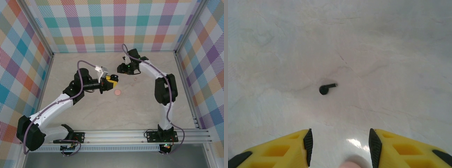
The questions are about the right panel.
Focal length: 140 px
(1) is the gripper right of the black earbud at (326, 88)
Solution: yes
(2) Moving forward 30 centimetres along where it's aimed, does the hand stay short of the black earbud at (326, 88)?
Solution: no
